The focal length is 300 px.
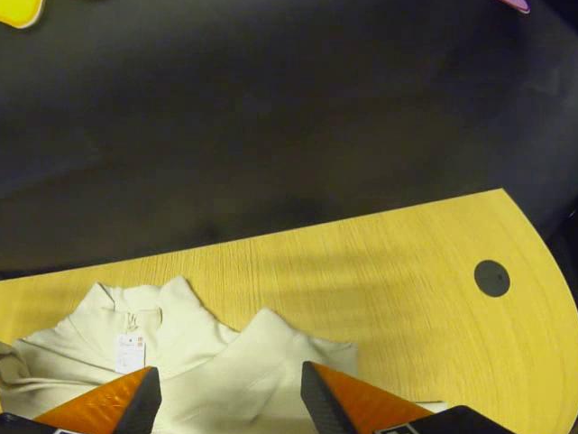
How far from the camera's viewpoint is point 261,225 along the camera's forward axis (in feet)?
1.256

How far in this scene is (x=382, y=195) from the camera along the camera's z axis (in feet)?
1.245

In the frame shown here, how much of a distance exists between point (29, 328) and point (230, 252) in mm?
354

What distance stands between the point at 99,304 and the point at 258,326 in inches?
8.42

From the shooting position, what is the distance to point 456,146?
0.326 m

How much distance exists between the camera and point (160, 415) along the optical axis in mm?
201

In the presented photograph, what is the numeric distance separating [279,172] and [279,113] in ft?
0.268

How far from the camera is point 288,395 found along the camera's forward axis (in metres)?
0.223

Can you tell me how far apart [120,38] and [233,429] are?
1.309ft

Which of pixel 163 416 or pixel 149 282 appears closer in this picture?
pixel 163 416

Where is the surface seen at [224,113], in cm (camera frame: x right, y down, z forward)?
(-5.4, -10.8, 24.4)

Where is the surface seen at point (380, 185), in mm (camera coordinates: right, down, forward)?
(121, -47, 363)

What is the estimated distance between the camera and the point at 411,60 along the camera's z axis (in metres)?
0.224

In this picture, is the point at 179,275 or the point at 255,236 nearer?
the point at 179,275

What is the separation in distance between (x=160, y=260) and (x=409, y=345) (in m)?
0.336

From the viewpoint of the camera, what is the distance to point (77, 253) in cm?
34.8

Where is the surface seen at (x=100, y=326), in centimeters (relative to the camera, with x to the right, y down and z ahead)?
(-22.6, 15.1, 27.6)

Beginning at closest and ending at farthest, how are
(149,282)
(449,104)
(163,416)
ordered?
(163,416) < (449,104) < (149,282)

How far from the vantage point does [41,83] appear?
0.523 feet

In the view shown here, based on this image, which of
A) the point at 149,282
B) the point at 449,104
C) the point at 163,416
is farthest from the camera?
the point at 149,282

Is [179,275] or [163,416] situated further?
[179,275]

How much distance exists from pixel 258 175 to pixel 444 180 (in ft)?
0.877

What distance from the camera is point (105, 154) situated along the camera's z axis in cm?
24.3
